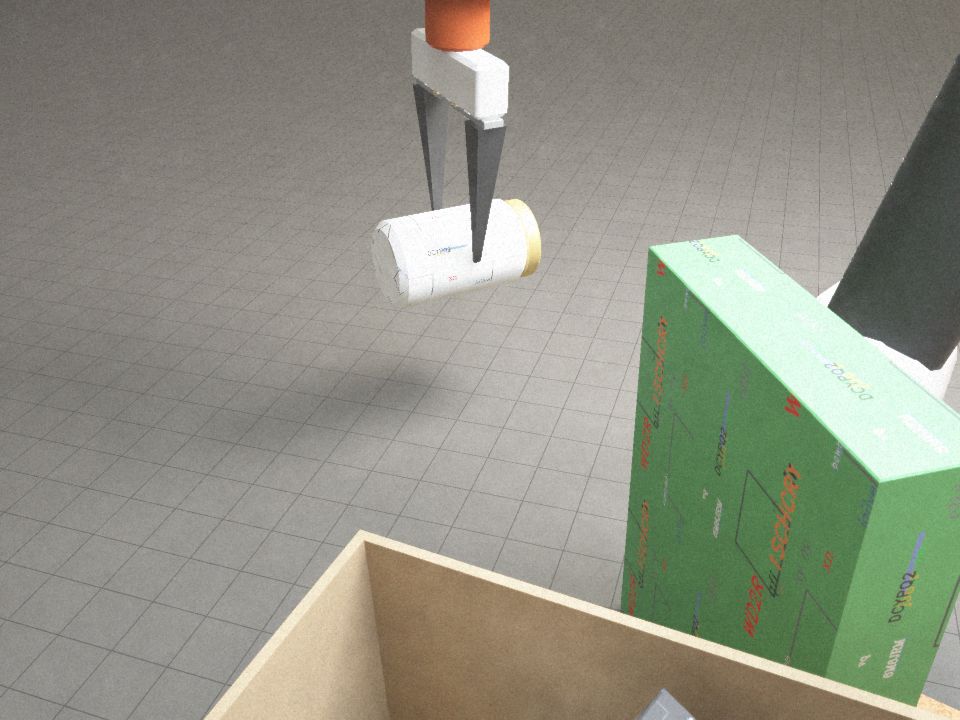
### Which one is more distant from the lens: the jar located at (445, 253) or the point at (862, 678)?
jar located at (445, 253)

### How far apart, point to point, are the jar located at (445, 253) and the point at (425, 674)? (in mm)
377

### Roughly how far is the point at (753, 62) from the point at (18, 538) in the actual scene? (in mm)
1874

